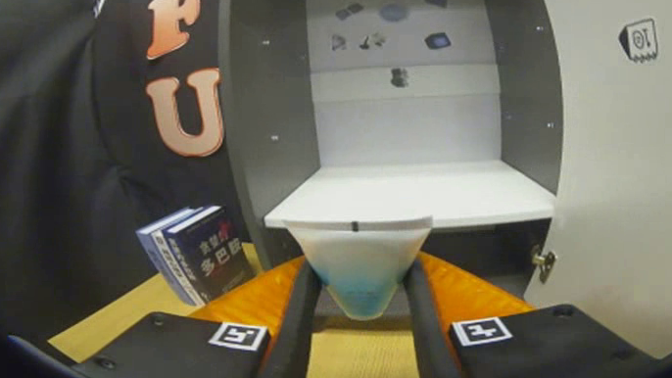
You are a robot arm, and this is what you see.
The distance between the lens and the point at (x=250, y=307) is 11.0 cm.
The distance between the lens and the point at (x=446, y=131) is 65.5 cm.
In camera coordinates, the point at (x=120, y=152) has a depth of 93.5 cm.
